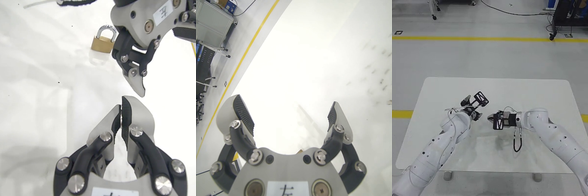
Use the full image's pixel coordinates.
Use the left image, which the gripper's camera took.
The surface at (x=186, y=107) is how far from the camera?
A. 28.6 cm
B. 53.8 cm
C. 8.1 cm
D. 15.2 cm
A
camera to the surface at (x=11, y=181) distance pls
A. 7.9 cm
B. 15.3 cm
B
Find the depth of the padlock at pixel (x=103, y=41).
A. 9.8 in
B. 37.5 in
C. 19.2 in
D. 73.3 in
A
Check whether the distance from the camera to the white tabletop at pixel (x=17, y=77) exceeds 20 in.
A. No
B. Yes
A
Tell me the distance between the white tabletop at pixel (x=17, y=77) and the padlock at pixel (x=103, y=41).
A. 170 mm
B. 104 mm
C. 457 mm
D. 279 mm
A
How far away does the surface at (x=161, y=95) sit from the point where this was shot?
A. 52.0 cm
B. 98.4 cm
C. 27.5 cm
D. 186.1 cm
C
